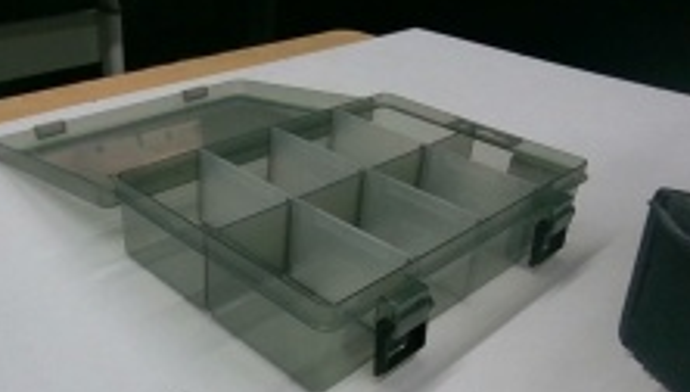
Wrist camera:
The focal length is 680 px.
Say the depth of pixel 501,20. Report lengths in centimetres. No need to be exact. Digits only.
104
Could you work out the distance between pixel 10,113 and pixel 160,231 in centimetres? No need to be exact. Digits only.
26
Which would the camera see as farther away: pixel 442,353 or pixel 607,29?
pixel 607,29
Give me the range from the camera to pixel 138,38. Report lengths in centimetres. No need to be exact. Digits only.
189
What is the depth value of pixel 160,231 in centimetres? No need to be exact. Digits only.
28
